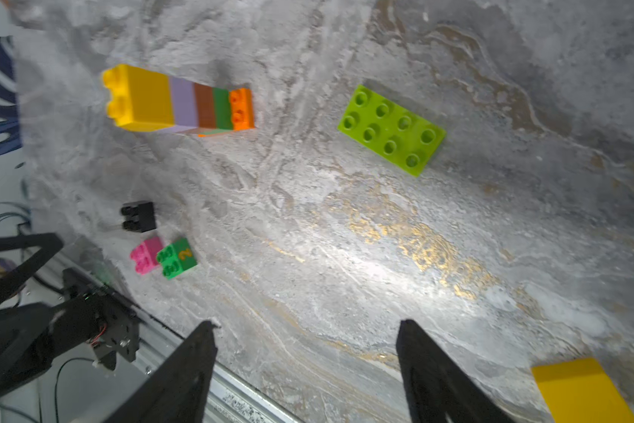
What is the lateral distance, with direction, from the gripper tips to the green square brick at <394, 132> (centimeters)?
5.5 centimetres to the right
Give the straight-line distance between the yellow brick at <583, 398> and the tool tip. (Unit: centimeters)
about 15.8 centimetres
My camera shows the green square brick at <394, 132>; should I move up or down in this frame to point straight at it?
up
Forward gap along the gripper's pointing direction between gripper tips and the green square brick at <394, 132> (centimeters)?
about 10.3 centimetres
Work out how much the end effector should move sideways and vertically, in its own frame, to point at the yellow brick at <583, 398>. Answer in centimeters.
14.4 centimetres to the right / 6.3 centimetres down
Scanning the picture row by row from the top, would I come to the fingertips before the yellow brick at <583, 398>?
yes
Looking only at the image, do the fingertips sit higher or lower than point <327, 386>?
higher
